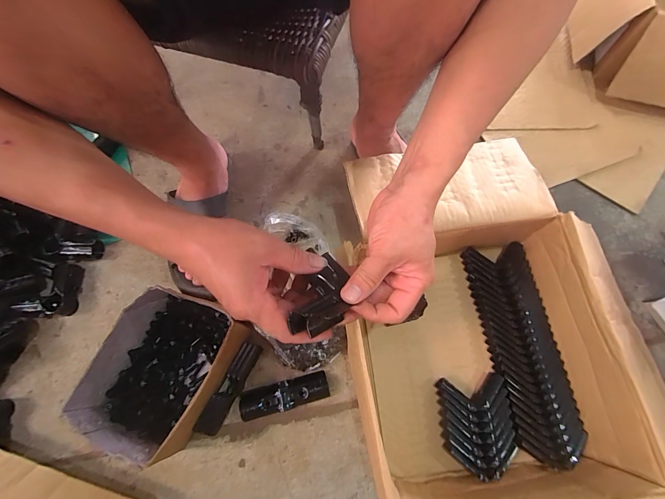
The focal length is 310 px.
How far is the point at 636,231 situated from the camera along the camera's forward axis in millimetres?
541

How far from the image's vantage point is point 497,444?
415mm

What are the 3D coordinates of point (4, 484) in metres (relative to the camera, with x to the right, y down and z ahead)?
(-0.427, 0.306, 0.410)

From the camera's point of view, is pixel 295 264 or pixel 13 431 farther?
pixel 13 431

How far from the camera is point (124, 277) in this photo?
543mm

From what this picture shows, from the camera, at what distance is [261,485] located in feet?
1.454

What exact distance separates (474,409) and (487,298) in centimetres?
15.7

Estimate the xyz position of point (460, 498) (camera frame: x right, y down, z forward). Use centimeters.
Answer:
(15.2, 29.7, 37.5)

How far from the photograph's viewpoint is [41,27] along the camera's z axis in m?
0.208

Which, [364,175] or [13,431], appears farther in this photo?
[13,431]

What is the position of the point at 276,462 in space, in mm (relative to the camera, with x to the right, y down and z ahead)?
(-80, 306, 450)

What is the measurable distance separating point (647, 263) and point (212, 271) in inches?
26.62

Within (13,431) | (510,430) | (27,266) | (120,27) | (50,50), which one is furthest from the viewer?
(27,266)

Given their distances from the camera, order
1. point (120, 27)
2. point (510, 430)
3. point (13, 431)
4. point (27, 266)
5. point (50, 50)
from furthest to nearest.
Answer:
1. point (27, 266)
2. point (13, 431)
3. point (510, 430)
4. point (120, 27)
5. point (50, 50)

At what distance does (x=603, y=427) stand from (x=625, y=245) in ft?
1.027

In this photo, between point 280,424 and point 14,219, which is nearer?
point 280,424

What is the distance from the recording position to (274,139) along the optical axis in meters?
0.624

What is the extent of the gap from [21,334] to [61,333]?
0.056 m

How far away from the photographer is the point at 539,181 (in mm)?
425

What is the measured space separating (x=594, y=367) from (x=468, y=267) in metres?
0.198

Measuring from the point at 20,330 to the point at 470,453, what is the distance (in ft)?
2.298

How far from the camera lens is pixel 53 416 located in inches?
18.96

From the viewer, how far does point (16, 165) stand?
24.3 centimetres
